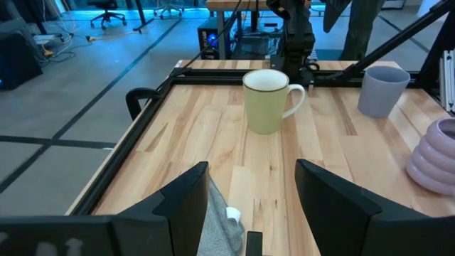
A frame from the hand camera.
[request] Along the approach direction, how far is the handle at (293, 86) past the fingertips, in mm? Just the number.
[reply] 397
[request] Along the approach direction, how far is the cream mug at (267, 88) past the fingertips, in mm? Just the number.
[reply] 390
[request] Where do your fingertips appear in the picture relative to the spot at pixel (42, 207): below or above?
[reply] above
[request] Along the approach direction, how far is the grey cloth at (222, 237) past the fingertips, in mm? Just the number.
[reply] 164
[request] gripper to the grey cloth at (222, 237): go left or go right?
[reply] left
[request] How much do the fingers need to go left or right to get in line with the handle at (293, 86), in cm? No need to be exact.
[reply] 12 to the right
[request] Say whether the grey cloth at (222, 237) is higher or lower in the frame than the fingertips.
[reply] lower
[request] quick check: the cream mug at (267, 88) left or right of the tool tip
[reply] right
